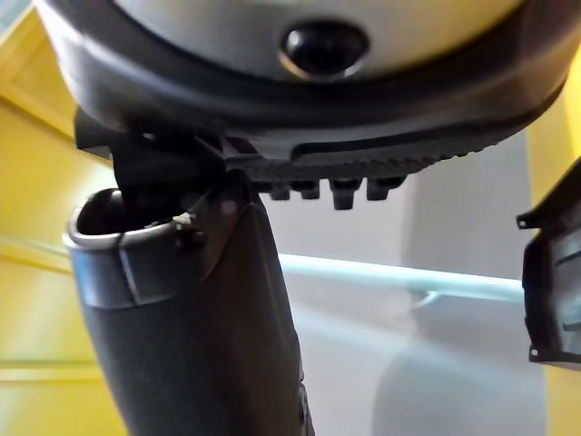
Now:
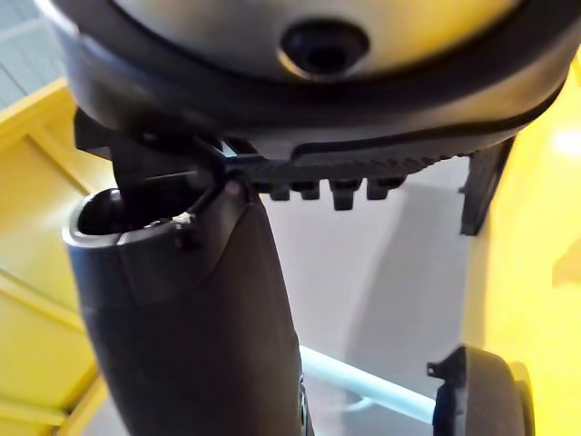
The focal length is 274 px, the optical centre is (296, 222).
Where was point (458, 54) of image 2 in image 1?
on the gripper
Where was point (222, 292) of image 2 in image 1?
on the gripper
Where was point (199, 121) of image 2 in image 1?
on the gripper
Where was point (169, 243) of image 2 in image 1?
on the gripper
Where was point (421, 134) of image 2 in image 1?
on the gripper
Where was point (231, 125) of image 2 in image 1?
on the gripper
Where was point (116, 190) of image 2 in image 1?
on the gripper
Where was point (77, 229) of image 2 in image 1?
on the gripper
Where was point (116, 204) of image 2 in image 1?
on the gripper
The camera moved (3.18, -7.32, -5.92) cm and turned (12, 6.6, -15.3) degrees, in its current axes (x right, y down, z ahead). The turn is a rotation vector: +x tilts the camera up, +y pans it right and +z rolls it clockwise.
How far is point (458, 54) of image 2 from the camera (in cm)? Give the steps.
Same point in image 1: it moves with the camera, so can't triangulate
Depth ≈ 5.5 cm
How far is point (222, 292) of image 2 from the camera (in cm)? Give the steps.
Same point in image 1: it moves with the camera, so can't triangulate
Depth ≈ 6.0 cm
